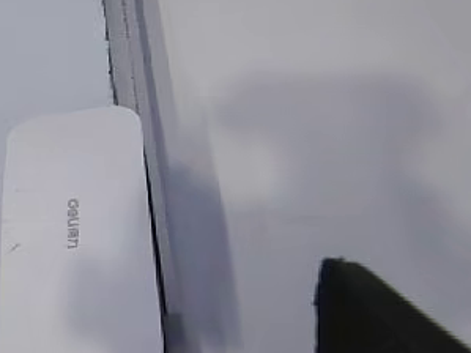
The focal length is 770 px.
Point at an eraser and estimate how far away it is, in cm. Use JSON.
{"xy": [81, 252], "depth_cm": 30.1}
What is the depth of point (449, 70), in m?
0.389
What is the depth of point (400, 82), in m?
0.387
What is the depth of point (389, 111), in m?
0.379
